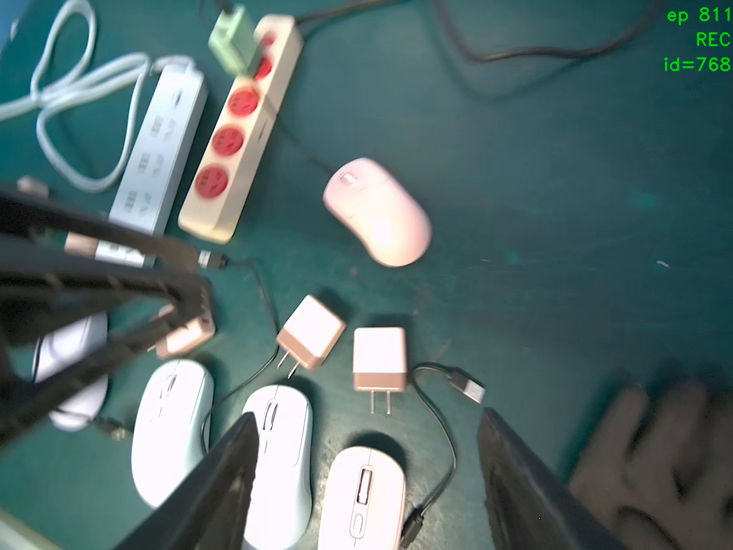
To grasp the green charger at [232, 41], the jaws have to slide left.
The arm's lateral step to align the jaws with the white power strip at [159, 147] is 23 cm to the left.
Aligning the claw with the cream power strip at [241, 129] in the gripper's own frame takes 13 cm to the left and 6 cm up.
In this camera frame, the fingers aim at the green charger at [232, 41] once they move up.
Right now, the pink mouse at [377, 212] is 20 cm from the gripper tips.
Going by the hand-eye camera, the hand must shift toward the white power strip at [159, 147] up.
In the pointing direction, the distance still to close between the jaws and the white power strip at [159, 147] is 29 cm.
